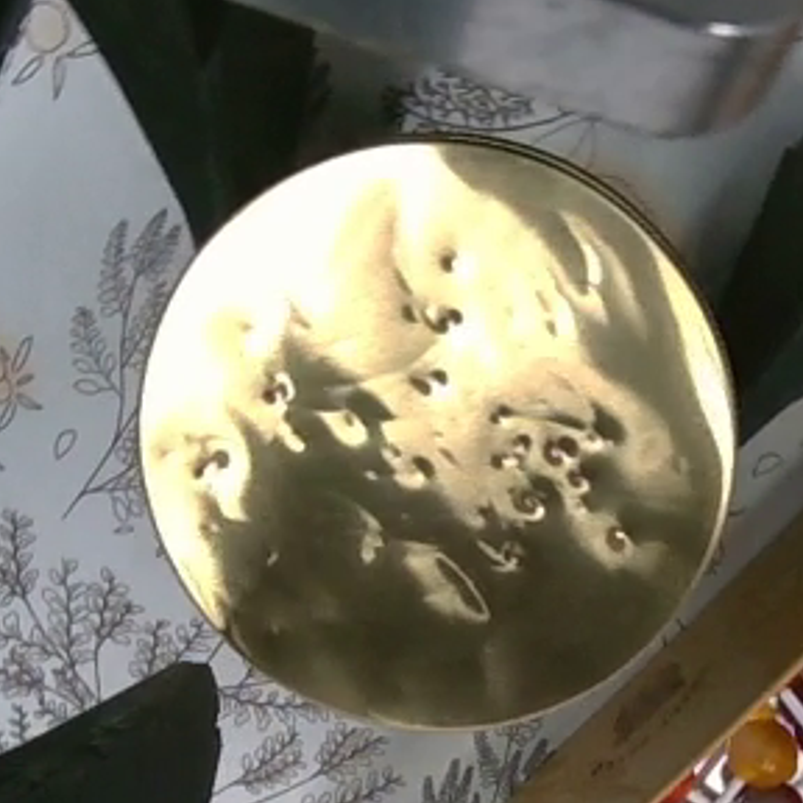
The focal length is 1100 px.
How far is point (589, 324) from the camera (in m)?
0.144
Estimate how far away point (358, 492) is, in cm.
14.8
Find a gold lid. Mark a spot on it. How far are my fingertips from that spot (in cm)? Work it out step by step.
Where the fingertips would meet: pixel (526, 688), depth ~ 14.9 cm
Gold lid: pixel (439, 402), depth ~ 14.6 cm
Forward = object depth - fingertip depth = 14.6 - 14.9 = -0.3 cm
Right of the fingertips ~ -1.2 cm
Down from the fingertips ~ -3.8 cm
Straight-line distance = sqrt(forward**2 + right**2 + down**2) = sqrt((-0.3)**2 + (-1.2)**2 + (-3.8)**2) = 4.0 cm
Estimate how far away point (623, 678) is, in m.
0.230
